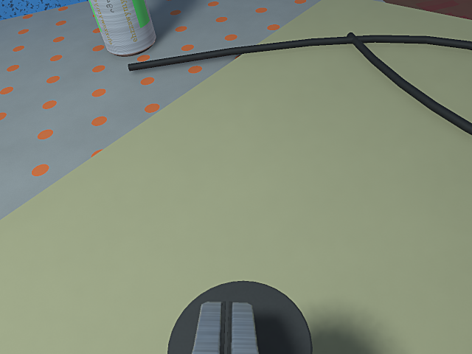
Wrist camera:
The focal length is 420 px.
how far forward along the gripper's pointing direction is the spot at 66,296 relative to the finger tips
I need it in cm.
9.4 cm.
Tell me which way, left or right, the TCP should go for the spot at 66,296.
Left.
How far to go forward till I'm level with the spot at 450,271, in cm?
8.3 cm.
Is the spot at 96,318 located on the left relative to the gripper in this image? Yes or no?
Yes.
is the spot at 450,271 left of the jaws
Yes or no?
No.
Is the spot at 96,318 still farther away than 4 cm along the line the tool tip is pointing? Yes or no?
Yes.
